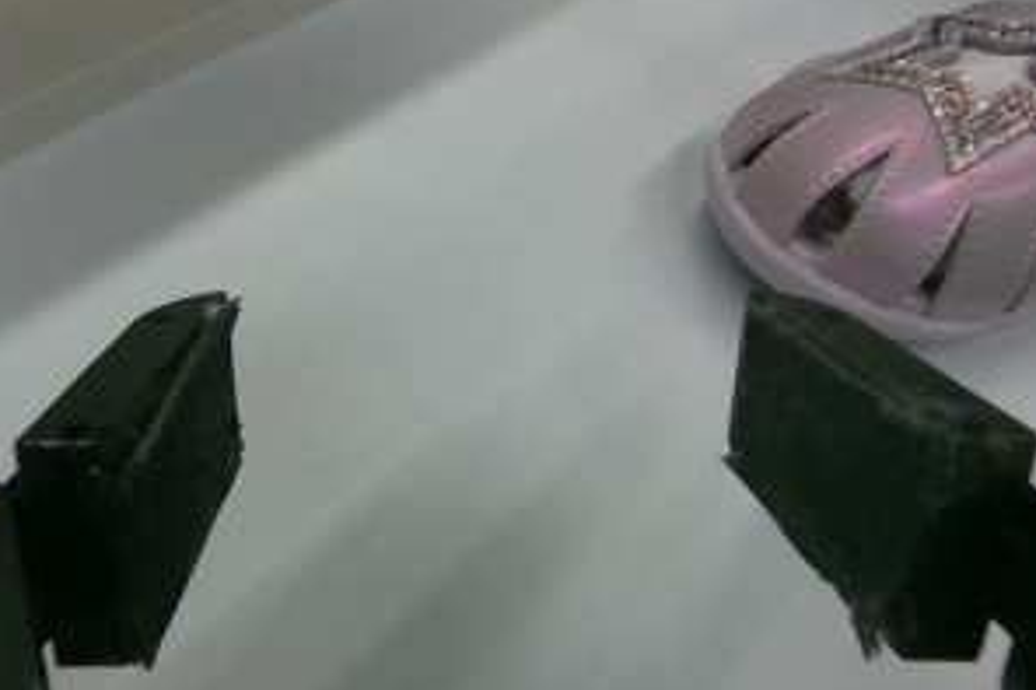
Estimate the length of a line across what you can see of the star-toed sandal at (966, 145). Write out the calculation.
Actual size: about 6.3 cm
Opposite edges: (920, 18), (1027, 311)
Size in the image = sqrt((1027 - 920)^2 + (311 - 18)^2) = 312 px
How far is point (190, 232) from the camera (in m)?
0.172
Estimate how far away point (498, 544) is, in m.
0.131
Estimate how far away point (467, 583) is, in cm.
12.7
